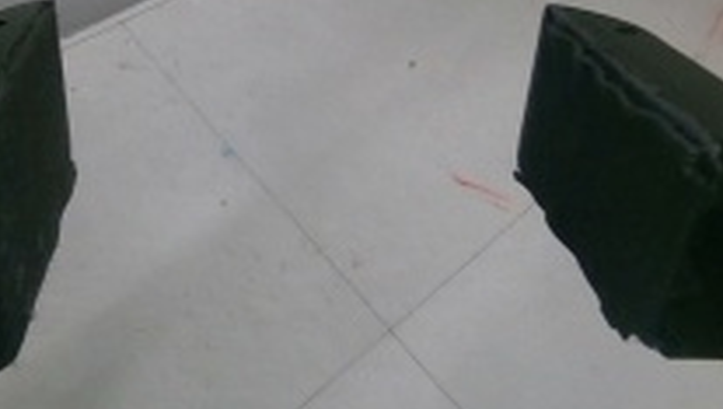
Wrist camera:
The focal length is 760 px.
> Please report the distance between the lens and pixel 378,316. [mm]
Approximately 156 mm.
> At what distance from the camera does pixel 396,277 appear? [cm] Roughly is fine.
Approximately 16 cm.
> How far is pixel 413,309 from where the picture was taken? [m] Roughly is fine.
0.16 m or so.
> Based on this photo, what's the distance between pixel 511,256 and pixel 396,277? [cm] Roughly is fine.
My estimate is 3 cm.
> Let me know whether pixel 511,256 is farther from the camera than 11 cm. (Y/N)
Y
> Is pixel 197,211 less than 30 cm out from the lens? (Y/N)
Y
